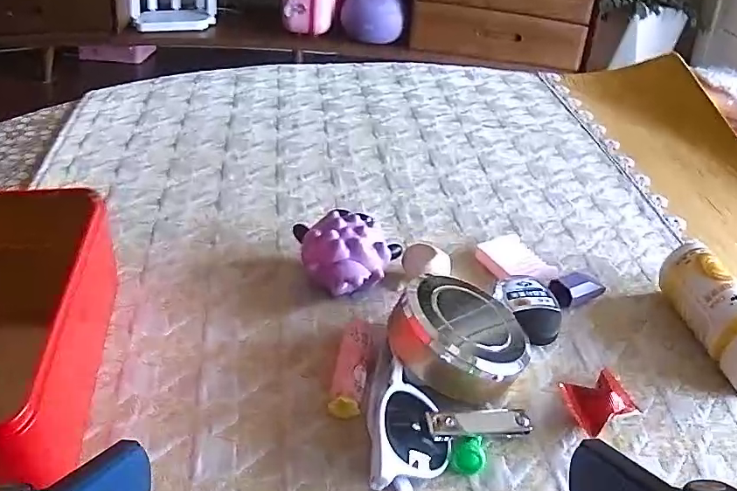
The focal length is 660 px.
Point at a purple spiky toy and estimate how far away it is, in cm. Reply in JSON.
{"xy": [343, 252], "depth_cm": 37.1}
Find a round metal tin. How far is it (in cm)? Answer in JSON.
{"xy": [459, 336], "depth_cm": 32.1}
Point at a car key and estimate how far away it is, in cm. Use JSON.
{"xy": [531, 302], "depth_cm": 38.3}
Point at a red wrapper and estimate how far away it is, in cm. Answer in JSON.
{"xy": [597, 400], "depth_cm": 31.8}
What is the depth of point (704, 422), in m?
0.336
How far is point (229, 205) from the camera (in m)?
0.466
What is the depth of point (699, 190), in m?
0.563
